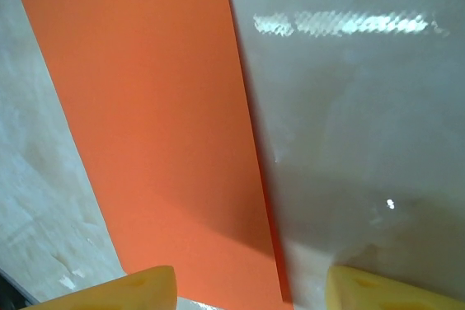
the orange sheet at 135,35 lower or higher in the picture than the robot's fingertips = higher
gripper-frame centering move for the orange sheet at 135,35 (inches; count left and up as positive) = 1.4, 2.5
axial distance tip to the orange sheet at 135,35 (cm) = 3.7
